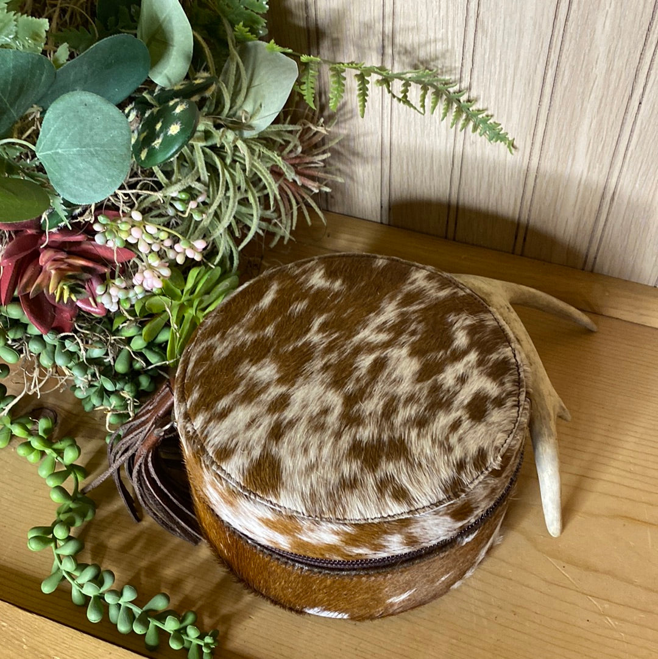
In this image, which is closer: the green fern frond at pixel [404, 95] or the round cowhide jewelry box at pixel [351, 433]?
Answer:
The round cowhide jewelry box
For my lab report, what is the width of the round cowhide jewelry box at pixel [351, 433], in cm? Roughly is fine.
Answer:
About 17 cm
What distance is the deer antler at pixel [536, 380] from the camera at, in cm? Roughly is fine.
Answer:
About 52 cm
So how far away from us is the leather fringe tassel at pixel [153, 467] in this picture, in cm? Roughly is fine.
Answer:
About 53 cm
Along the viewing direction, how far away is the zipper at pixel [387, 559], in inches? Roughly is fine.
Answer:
About 19 in
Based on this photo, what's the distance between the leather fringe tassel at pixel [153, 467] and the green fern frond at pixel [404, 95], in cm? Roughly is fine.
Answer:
About 24 cm
